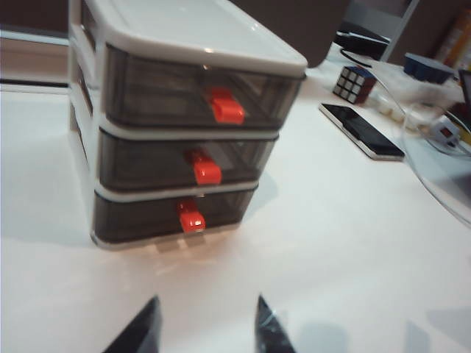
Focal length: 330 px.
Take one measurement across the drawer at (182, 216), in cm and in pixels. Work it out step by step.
Physical size ≈ 12.6 cm
Endpoints: (95, 218), (242, 215)
Size in pixels = √((242 - 95)² + (218 - 215)²) = 147 px
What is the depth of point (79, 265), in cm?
24.0
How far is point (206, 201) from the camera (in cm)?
27.4
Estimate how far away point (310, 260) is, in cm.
31.3
